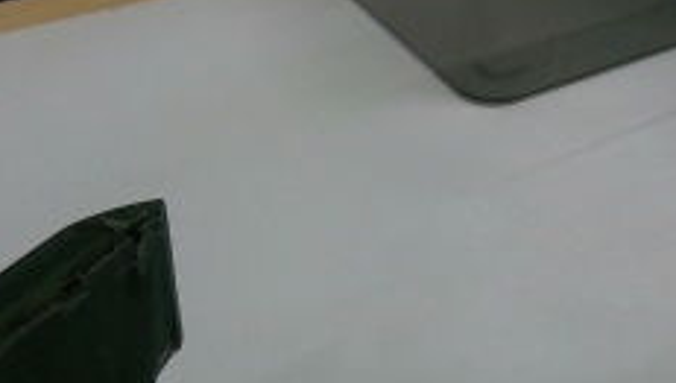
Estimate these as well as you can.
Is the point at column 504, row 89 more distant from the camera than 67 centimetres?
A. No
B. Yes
A
